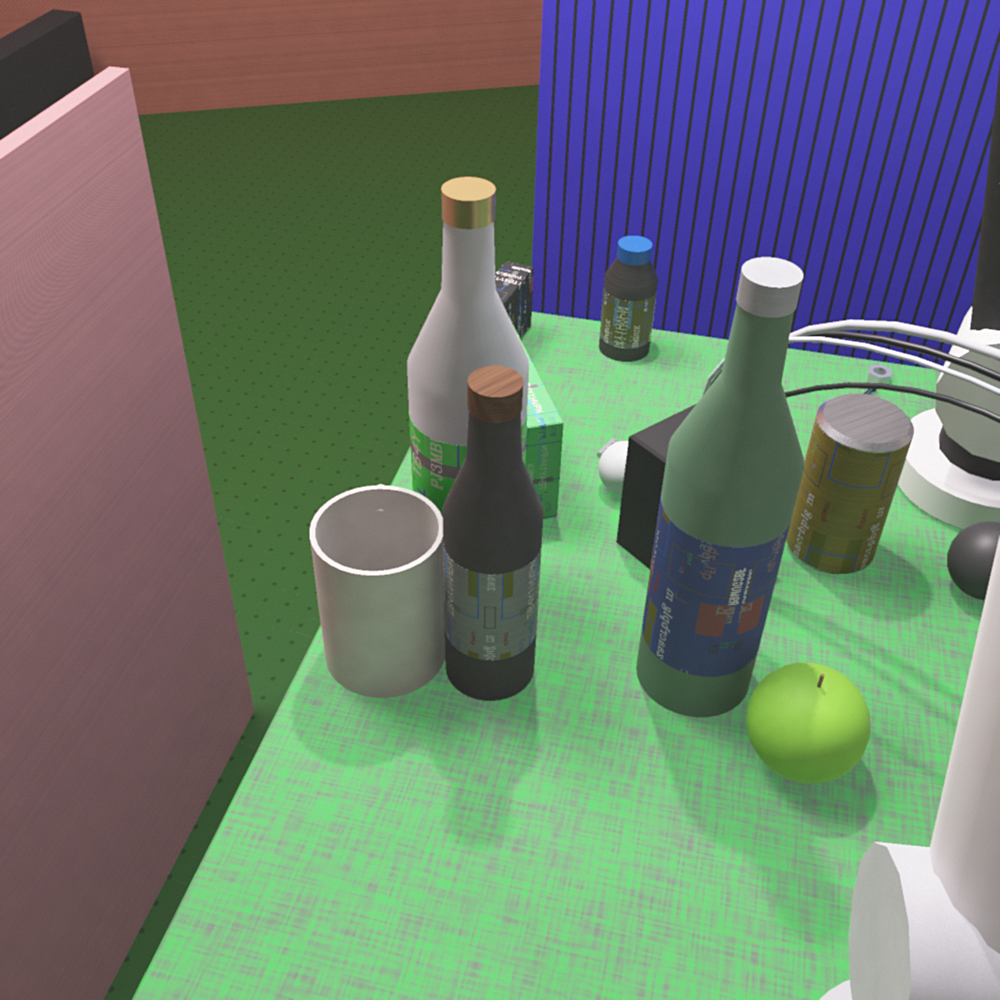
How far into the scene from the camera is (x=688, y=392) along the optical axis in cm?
99.7

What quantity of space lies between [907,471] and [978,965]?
537 mm

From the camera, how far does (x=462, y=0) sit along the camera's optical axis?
3416 millimetres

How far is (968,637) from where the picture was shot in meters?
0.776

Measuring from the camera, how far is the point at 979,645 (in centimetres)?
40.1

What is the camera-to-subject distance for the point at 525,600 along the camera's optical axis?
2.218 ft

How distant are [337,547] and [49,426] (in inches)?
17.20

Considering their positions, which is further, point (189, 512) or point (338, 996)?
point (189, 512)

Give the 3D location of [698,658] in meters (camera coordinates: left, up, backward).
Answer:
(-0.122, -0.097, -0.682)

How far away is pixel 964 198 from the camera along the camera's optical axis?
1.226 m

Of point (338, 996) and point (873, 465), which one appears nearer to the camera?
point (338, 996)

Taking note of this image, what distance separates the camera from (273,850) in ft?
2.097

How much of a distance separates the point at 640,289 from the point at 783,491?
1.391 ft

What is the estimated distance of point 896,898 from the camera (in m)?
0.423

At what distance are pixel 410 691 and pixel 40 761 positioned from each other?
562 millimetres

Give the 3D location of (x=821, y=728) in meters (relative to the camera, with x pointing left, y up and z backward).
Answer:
(-0.185, -0.131, -0.639)

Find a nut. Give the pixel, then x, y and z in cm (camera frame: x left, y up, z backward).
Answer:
[878,374], at (-34.3, 11.4, -100.6)

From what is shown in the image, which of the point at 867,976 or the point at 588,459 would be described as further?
the point at 588,459
